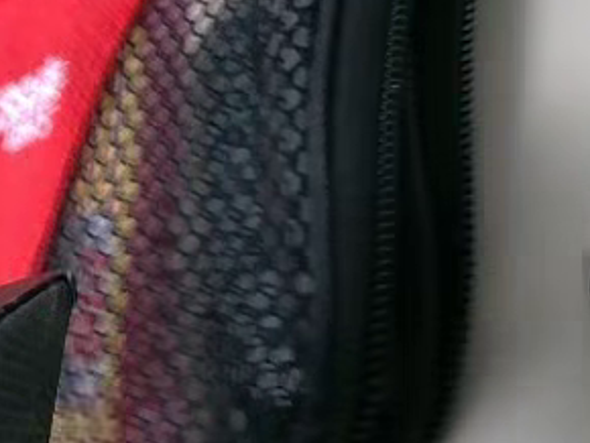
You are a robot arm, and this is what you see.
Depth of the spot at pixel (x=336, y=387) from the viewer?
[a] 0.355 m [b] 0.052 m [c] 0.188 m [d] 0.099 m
d

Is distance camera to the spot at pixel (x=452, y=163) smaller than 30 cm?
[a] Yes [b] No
a

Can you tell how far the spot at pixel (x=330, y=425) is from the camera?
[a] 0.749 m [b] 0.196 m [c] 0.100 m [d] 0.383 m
c

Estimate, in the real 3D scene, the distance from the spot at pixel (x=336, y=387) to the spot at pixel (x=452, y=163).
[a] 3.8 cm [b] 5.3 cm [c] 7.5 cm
a

